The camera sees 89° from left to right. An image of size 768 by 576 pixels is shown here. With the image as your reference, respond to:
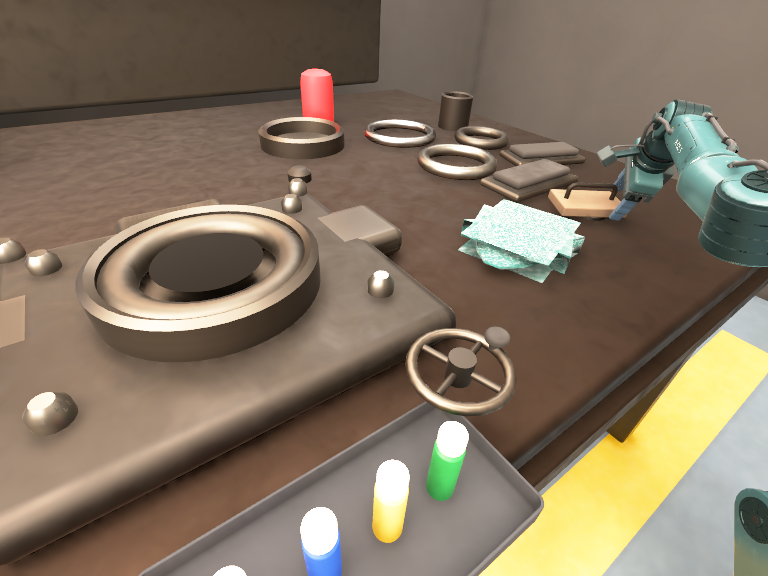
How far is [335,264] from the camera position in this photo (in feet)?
1.873

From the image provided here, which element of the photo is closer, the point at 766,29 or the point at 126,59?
the point at 126,59

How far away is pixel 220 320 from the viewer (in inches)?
15.69

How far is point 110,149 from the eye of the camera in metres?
1.046

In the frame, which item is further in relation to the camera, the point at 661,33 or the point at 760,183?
the point at 661,33

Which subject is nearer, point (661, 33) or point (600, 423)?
point (600, 423)

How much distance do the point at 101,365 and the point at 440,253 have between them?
0.513 m

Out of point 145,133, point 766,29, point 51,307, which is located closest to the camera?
point 51,307

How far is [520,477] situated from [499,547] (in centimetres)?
6.5

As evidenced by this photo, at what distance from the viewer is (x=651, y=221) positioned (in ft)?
2.757

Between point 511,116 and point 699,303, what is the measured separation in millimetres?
2533

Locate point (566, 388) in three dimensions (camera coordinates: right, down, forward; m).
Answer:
(0.220, 0.121, 0.471)

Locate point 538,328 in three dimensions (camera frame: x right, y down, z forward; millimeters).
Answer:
(219, 57, 554)

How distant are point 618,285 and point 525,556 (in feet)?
2.584

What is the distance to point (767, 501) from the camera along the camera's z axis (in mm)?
692

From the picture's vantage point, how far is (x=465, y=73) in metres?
2.863

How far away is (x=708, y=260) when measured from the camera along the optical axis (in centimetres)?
72.2

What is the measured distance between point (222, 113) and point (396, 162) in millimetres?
731

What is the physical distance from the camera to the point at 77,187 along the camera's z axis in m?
0.853

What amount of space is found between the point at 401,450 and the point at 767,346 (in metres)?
2.083

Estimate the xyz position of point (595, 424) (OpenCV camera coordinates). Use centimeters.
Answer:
(27.2, 17.5, 50.2)

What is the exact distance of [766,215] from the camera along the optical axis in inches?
14.86

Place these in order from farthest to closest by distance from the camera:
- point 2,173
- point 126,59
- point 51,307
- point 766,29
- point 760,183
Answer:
point 766,29
point 126,59
point 2,173
point 51,307
point 760,183
